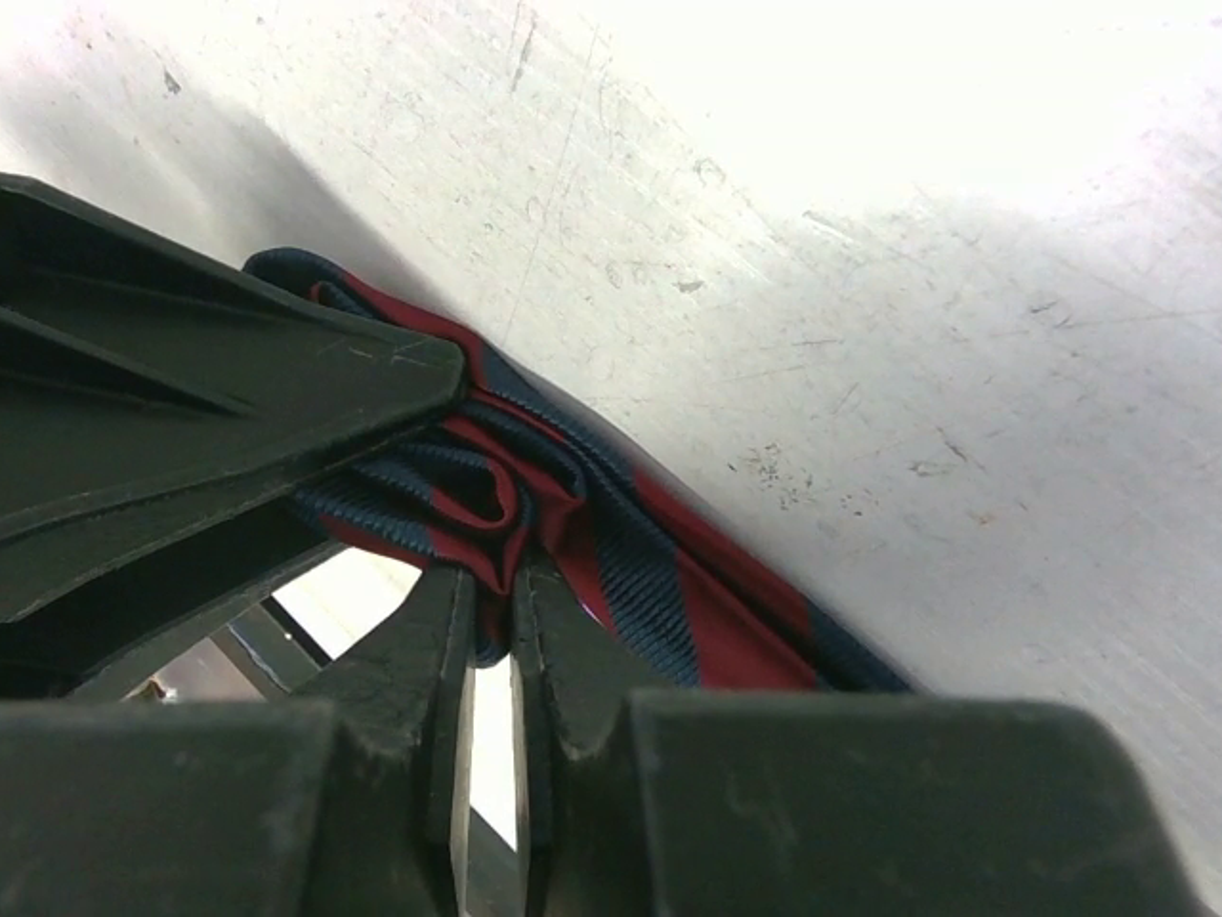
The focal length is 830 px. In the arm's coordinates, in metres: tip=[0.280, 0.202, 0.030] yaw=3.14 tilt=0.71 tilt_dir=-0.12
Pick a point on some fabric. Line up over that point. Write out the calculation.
Fabric: at (503, 486)
Spot straight below the gripper: (556, 501)
Error right in the picture ≈ -0.001 m
Error up in the picture ≈ 0.016 m
Picture right, in the arm's axes = (cos(yaw), sin(yaw)) = (cos(3.14), sin(3.14)) = (-1.000, 0.002)
Picture up, in the arm's axes = (-sin(yaw), cos(yaw)) = (-0.002, -1.000)
Move = error right * picture right + error up * picture up = -0.001 * (-1.000, 0.002) + 0.016 * (-0.002, -1.000) = (0.001, -0.016) m
New position = tip + move = (0.280, 0.202) + (0.001, -0.016) = (0.281, 0.186) m
Distance to move = sqrt(0.001^2 + (-0.016)^2) = 0.016 m
Lined up to begin with (within 0.02 m)? 0.016 < 0.02, so yes
